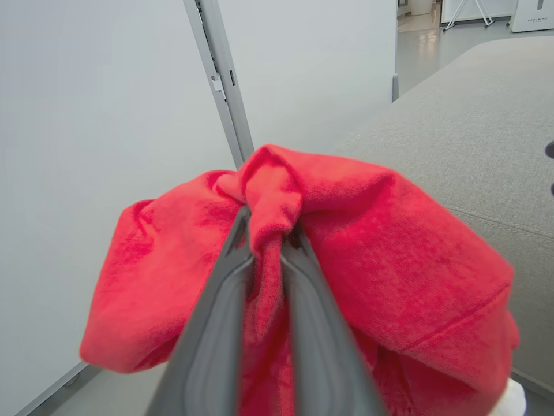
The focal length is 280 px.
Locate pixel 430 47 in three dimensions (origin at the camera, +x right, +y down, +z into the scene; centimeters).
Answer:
(151.2, -158.6, 278.7)

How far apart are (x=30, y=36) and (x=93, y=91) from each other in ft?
0.375

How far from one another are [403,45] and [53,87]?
11.637 ft

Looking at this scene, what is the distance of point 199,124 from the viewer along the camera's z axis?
0.644m

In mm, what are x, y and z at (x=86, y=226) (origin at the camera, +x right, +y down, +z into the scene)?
(-365, 37, 517)

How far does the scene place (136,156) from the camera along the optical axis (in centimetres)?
55.4

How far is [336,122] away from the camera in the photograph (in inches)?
41.76

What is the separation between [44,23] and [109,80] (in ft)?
0.395

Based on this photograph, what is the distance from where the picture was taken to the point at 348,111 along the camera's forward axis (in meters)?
1.104

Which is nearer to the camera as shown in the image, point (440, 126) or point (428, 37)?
point (440, 126)

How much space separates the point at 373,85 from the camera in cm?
119.0

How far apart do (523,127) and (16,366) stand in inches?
38.33

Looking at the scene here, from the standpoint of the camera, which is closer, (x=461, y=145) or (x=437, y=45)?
(x=461, y=145)

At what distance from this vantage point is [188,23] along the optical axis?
1.849 ft

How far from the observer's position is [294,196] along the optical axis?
0.091 m

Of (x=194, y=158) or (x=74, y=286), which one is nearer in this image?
(x=74, y=286)

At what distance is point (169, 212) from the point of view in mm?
122

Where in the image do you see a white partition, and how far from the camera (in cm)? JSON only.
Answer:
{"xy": [33, 174], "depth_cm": 43.2}
